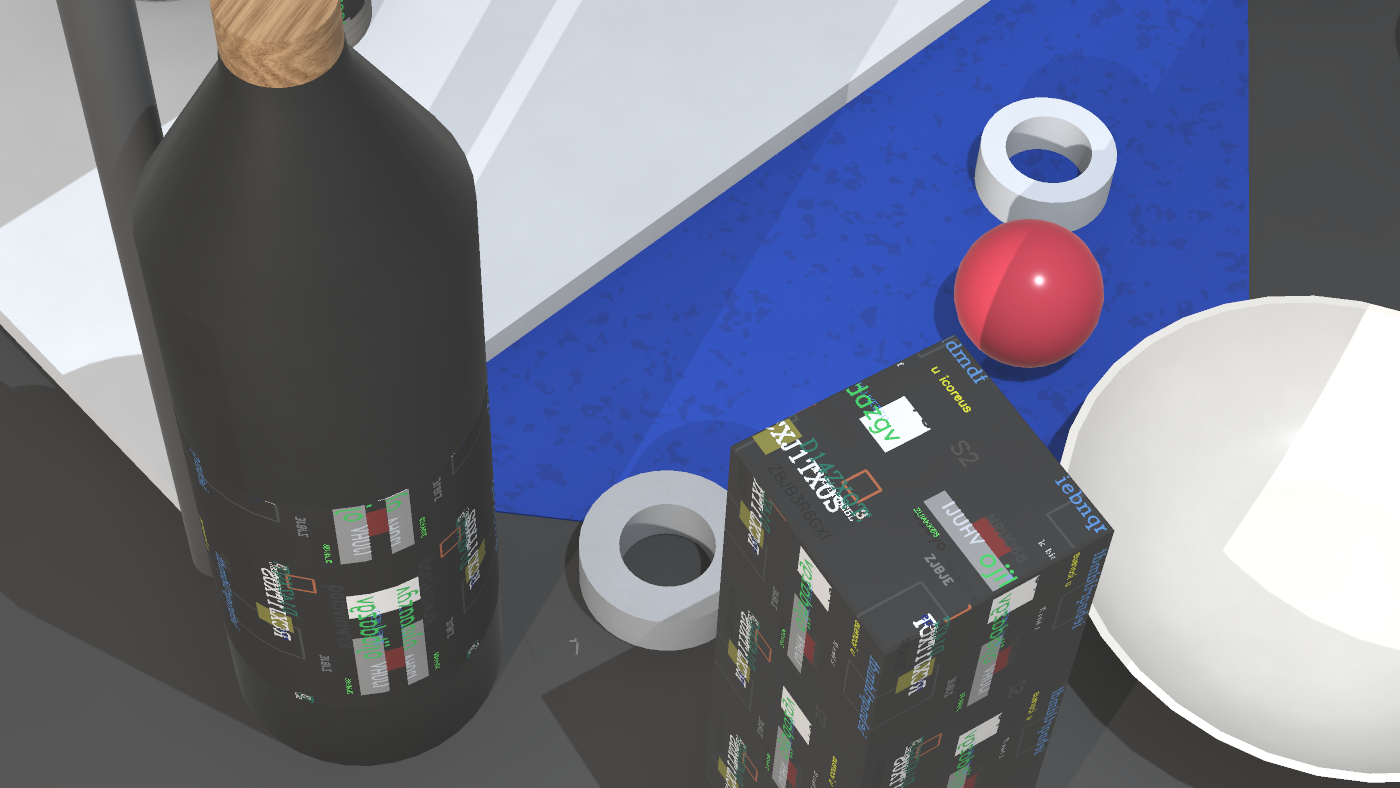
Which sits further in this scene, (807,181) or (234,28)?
(807,181)

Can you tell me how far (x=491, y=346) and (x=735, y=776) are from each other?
0.678 feet

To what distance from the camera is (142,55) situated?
67.9cm

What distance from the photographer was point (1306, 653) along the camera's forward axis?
87.4cm

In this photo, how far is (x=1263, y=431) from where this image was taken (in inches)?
36.13

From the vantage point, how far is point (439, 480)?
2.399 feet

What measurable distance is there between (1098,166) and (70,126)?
0.38m

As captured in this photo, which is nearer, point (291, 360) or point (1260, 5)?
point (291, 360)

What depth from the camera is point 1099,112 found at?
101.0 centimetres

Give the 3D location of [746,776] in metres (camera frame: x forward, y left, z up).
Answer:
(0.785, -0.014, -0.114)

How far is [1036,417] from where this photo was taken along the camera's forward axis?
0.93 metres

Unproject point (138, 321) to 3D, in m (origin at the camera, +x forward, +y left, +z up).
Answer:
(0.766, 0.163, 0.021)

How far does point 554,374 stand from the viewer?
933mm

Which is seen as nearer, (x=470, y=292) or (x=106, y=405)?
(x=470, y=292)

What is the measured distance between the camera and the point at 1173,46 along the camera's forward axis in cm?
103.1

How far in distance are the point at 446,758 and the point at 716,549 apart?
11.2cm

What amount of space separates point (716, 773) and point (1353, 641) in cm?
22.5
